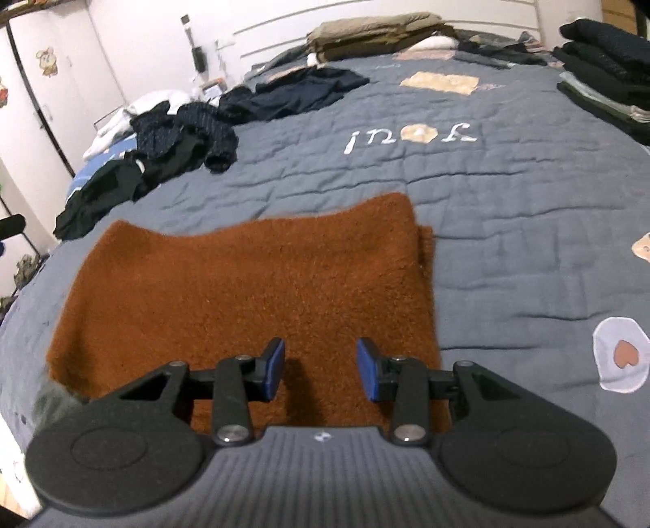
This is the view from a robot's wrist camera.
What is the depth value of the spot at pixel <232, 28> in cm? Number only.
128.1
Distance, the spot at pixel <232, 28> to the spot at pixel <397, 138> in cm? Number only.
164.2
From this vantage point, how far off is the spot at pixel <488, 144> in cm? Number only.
34.3
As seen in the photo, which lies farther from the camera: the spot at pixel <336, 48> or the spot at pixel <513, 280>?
spot at pixel <336, 48>
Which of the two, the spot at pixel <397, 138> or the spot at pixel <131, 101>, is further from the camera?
spot at pixel <131, 101>
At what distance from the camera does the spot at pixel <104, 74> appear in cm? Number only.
145.3
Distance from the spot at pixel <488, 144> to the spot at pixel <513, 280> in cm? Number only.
24.2
